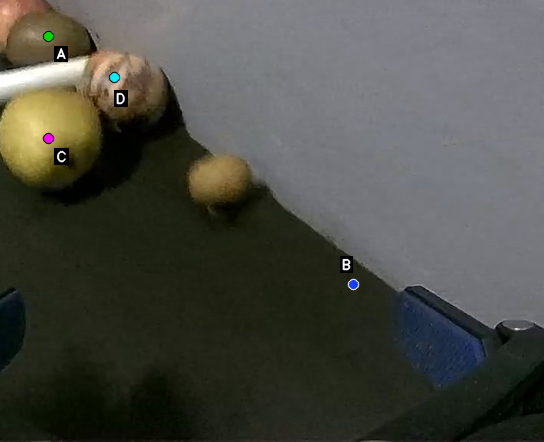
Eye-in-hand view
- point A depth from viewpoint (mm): 361
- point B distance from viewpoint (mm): 228
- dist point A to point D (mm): 114
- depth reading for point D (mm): 288
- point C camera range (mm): 254
